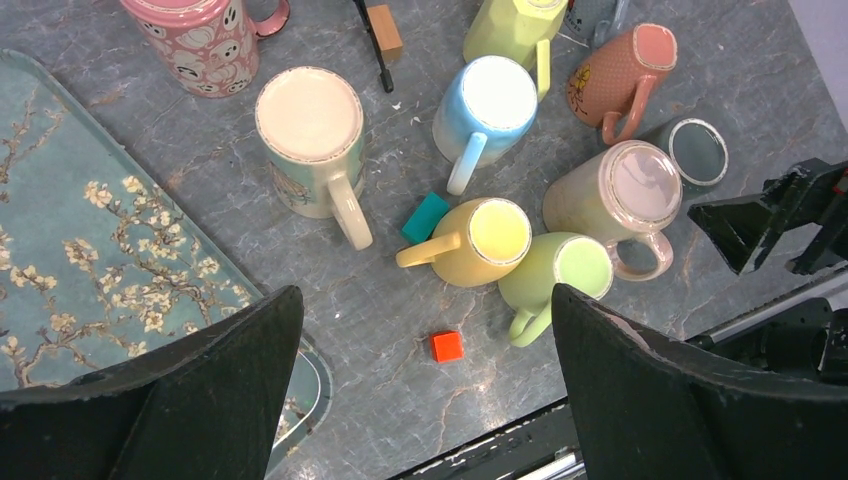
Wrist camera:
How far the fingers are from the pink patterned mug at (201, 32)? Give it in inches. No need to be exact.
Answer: Around 12in, I'd say.
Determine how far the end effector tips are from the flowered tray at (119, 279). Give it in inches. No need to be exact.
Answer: 14in, roughly.
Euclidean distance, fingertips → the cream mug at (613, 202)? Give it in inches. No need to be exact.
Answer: Looks like 11in.
